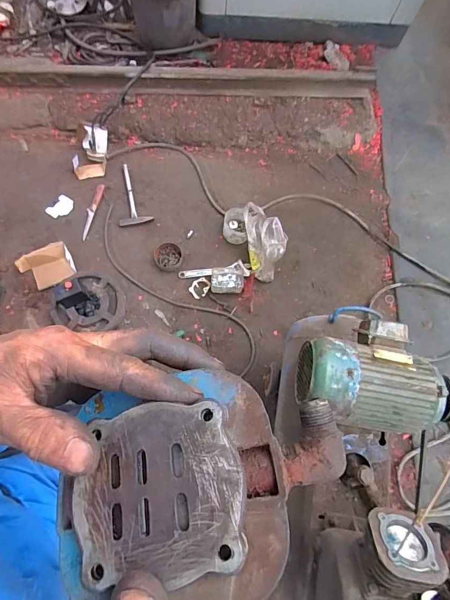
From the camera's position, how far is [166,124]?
60.55 inches

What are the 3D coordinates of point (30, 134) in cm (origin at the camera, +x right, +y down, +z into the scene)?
(-79.8, -68.0, 153.3)

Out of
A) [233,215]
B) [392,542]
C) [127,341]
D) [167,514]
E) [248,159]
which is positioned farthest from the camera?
[248,159]

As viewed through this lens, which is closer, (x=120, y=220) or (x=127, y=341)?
(x=127, y=341)

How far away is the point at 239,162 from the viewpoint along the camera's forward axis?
1603mm

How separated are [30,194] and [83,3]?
0.909 m

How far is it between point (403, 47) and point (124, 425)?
2.316m

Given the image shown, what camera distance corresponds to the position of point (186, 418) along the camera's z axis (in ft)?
0.644

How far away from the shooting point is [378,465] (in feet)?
2.834

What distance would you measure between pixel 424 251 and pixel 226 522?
1654 millimetres

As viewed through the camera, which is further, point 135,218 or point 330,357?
point 135,218

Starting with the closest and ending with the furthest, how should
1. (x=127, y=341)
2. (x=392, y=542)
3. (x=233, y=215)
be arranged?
(x=127, y=341) → (x=392, y=542) → (x=233, y=215)

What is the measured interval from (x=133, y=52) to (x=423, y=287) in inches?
62.01

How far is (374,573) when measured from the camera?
0.616 metres

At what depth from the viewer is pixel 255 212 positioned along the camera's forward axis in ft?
4.479

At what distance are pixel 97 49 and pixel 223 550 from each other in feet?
6.506

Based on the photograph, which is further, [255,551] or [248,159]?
[248,159]

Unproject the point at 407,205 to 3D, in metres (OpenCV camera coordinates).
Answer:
(0.784, -0.407, 1.609)

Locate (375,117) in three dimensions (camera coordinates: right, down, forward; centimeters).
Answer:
(67.7, -81.7, 168.2)

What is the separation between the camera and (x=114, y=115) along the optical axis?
58.99 inches

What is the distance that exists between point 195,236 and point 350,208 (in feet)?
2.228

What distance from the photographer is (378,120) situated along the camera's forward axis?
66.41 inches

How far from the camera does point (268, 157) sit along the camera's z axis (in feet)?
5.277
